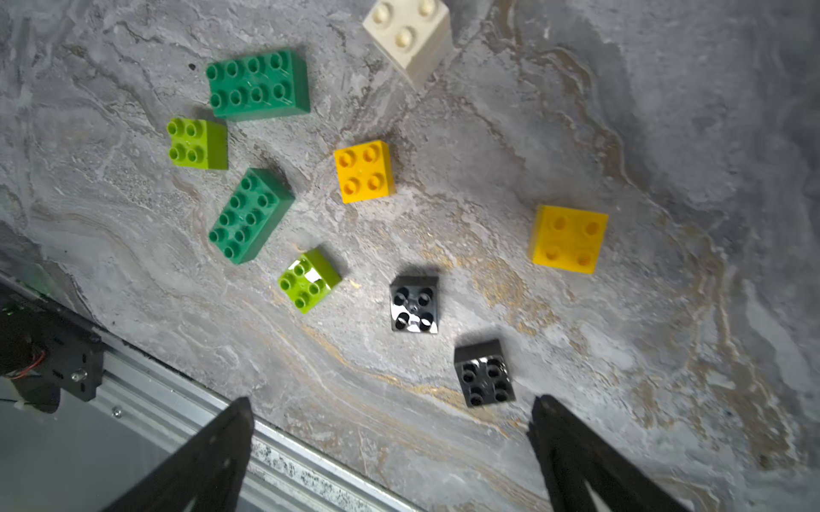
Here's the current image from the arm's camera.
Operator: Is the dark-green rectangular plastic brick at [257, 84] lost if only the right half of the frame is kept?
A) no
B) yes
Robot: B)
Operator: If this picture were rotated 90 degrees counterclockwise, which of the lime brick at [308, 280] or the dark-green rectangular plastic brick at [257, 84] would be further left?
A) the lime brick
B) the dark-green rectangular plastic brick
Robot: B)
Operator: If the camera swivels sideways, in which direction, left or right, does the dark-green rectangular plastic brick at [257, 84] get centred before it is lost?
A) left
B) right
Robot: A)
Operator: Sweeping upward from the bottom border of the picture, would the lime brick at [308, 280] be reached before the dark-green rectangular plastic brick at [257, 84]?
A) no
B) yes
Robot: B)
